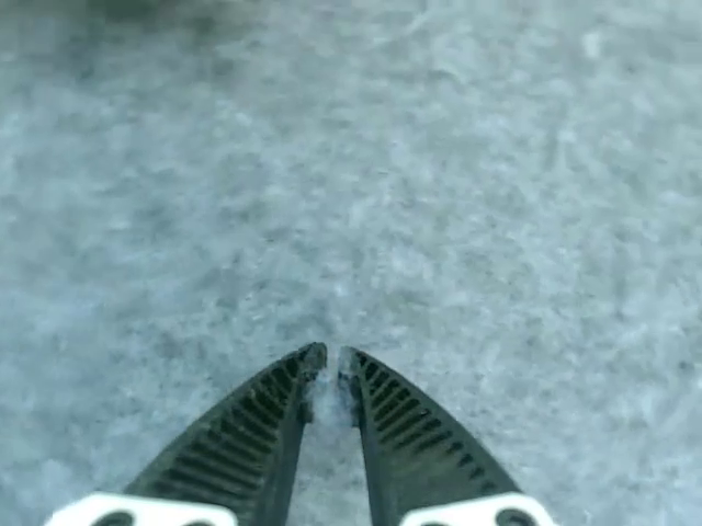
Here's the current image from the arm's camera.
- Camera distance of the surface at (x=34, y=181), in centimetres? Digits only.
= 14.4
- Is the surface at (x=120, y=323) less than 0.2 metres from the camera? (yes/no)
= yes
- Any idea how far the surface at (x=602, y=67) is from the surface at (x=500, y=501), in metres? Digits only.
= 0.132
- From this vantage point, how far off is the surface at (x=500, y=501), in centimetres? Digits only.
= 7.5
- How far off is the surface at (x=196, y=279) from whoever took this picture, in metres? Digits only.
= 0.140
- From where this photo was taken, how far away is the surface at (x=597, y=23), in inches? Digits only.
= 6.0
